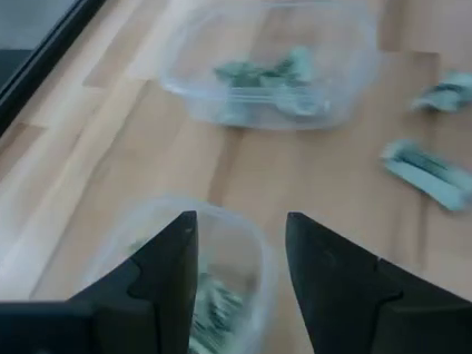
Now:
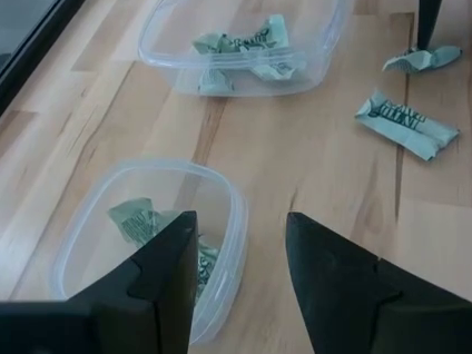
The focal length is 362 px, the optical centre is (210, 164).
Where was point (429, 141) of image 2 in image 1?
[454, 191]
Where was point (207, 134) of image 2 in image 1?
[225, 164]
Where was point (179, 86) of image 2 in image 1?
[197, 111]
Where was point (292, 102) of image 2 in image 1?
[313, 138]
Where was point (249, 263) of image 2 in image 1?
[269, 307]
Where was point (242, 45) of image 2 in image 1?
[263, 74]
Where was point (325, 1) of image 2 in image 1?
[347, 34]
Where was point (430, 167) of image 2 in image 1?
[455, 217]
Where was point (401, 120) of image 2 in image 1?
[426, 167]
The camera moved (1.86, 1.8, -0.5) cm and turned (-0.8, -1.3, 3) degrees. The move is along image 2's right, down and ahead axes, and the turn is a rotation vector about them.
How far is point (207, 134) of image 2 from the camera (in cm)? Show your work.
Same point in image 1: (225, 164)
Lens distortion: small
Corrected for the turn = (225, 164) rotated by (0.8, 1.3, -3) degrees = (233, 158)
Disparity in x = 233 - 207 = 26 px
Pixels from centre = 233 - 210 = 23 px
Depth = (focal length * move right - pixels from centre * move ahead) / disparity = (362 * 1.86 - 23 * (-0.5)) / 26 = (673.32 - (-11.5)) / 26 = 684.82 / 26 = 26.3 cm
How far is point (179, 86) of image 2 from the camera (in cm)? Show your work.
Same point in image 1: (197, 111)
Lens distortion: small
Corrected for the turn = (197, 111) rotated by (0.8, 1.3, -3) degrees = (202, 106)
Disparity in x = 202 - 179 = 23 px
Pixels from centre = 202 - 210 = -8 px
Depth = (focal length * move right - pixels from centre * move ahead) / disparity = (362 * 1.86 - (-8) * (-0.5)) / 23 = (673.32 - 4) / 23 = 669.32 / 23 = 29.1 cm
